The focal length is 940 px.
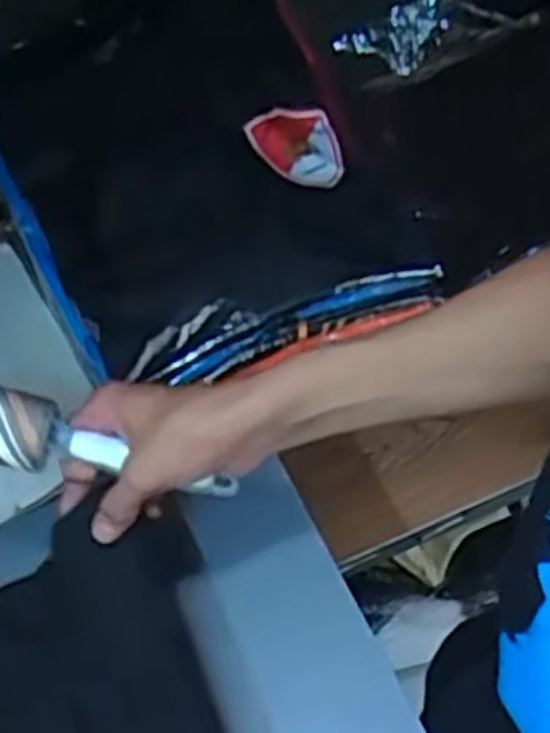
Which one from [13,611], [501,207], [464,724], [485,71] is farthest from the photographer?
[485,71]

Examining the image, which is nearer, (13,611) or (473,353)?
(473,353)

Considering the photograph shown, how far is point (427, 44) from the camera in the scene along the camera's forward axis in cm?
96.4

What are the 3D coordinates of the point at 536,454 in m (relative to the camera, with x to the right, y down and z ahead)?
(0.322, 0.110, 1.147)

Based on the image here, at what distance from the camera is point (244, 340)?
2.225ft

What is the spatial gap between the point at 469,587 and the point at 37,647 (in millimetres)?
1021

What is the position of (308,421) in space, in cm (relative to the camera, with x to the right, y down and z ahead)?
(1.9, 3.3, 54.2)

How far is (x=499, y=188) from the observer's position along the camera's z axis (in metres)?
0.833

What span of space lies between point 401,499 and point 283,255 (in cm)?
50.9

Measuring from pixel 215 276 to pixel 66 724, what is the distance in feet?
1.064

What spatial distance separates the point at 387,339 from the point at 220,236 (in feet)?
0.720

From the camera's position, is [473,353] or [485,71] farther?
[485,71]

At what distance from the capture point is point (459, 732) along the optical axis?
19.92 inches

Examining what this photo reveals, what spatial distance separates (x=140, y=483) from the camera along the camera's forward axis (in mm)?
537

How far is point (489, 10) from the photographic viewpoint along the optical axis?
977 millimetres

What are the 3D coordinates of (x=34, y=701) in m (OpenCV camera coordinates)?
(-0.150, 0.207, 0.559)

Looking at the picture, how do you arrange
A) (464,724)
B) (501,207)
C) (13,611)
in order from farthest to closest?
(501,207), (13,611), (464,724)

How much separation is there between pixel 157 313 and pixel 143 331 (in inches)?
0.65

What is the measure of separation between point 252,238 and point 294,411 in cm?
22.1

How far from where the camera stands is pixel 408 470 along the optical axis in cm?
113.7

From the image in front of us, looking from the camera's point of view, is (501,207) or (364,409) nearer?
(364,409)

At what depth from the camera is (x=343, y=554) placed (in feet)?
3.687

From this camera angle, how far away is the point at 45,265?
76.1 centimetres
